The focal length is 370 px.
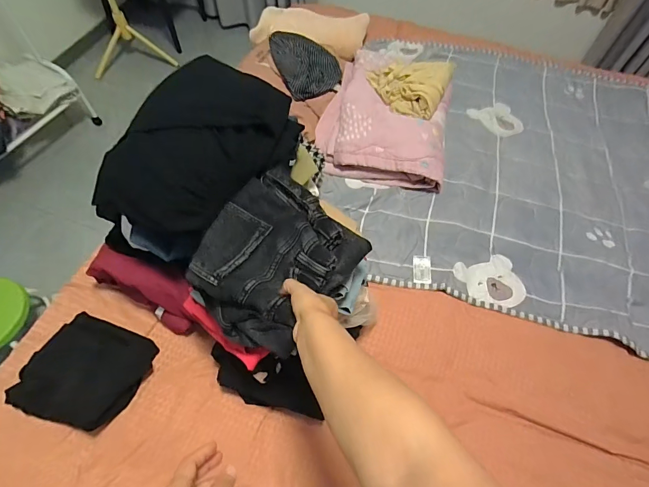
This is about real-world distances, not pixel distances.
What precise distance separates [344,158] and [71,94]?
141.3cm

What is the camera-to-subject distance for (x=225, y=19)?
7.671ft

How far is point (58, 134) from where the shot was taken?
189.1 cm

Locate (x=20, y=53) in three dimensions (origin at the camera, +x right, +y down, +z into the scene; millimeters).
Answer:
(-1331, -831, 1626)

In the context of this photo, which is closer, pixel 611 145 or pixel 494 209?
pixel 494 209

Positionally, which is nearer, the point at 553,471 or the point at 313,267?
the point at 313,267

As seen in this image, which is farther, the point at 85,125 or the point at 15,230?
the point at 85,125

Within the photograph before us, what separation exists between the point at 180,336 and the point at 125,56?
2.031 metres

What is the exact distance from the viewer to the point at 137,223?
0.666 metres

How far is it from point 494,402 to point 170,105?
0.843 meters

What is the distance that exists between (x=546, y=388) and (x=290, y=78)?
38.12 inches

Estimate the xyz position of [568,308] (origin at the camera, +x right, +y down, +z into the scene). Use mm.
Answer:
(564, 150, 858)

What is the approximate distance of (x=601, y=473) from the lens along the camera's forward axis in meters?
0.694

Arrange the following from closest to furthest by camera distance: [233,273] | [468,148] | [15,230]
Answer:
[233,273]
[468,148]
[15,230]

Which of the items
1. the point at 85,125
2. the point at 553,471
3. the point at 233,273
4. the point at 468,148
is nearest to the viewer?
the point at 233,273

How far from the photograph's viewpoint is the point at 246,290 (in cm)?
53.8

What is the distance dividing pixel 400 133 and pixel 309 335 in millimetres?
731

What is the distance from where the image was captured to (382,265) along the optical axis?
0.889m

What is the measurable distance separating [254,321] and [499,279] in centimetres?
61.9

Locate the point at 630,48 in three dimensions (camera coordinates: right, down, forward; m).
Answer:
(1.492, -0.952, 1.809)

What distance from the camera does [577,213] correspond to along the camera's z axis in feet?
3.304

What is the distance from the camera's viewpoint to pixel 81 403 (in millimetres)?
664

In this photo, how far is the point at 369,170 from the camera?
3.314 ft
